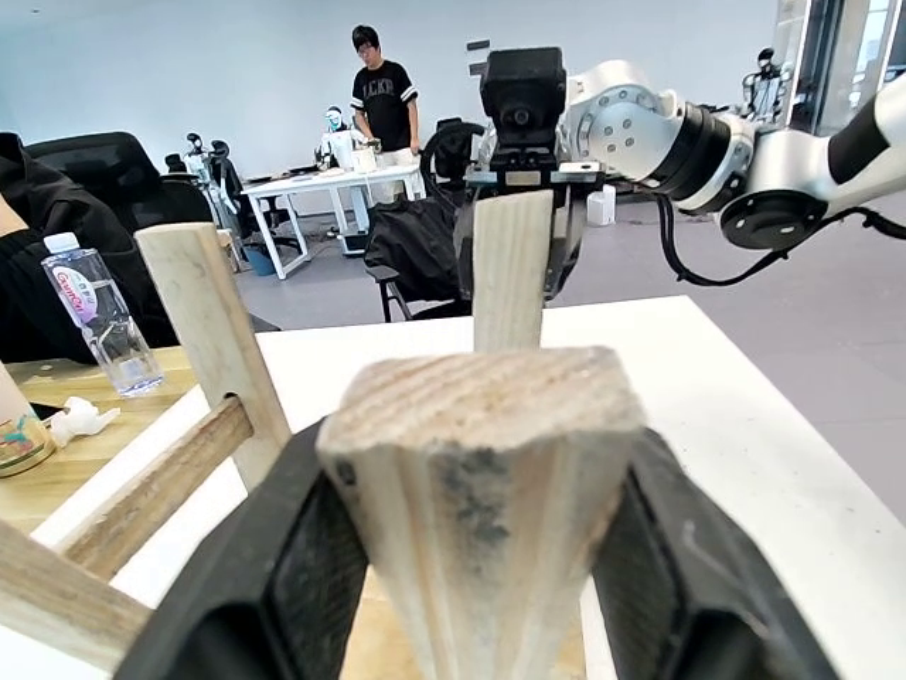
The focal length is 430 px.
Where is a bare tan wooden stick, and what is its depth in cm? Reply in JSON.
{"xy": [193, 279], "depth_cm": 16.0}
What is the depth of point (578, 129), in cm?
30.3
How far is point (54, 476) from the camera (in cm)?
41.1
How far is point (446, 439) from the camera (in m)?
0.06
